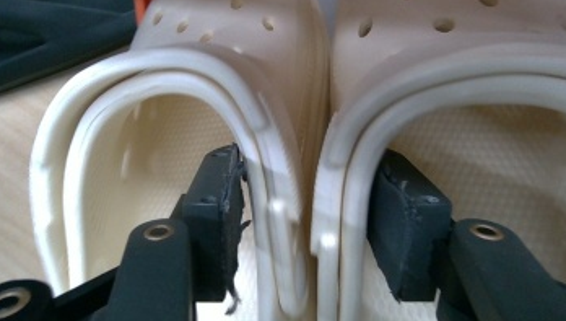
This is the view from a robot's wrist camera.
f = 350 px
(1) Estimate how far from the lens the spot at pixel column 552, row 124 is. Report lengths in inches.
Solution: 4.0 in
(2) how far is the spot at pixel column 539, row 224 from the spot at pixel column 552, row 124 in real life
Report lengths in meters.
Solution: 0.029 m
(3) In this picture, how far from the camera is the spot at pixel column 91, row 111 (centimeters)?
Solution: 10.3 cm
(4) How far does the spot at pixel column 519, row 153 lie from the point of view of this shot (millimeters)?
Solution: 107 mm
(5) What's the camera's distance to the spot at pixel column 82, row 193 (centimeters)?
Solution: 11.7 cm
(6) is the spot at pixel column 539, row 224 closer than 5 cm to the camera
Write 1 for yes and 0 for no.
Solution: 0
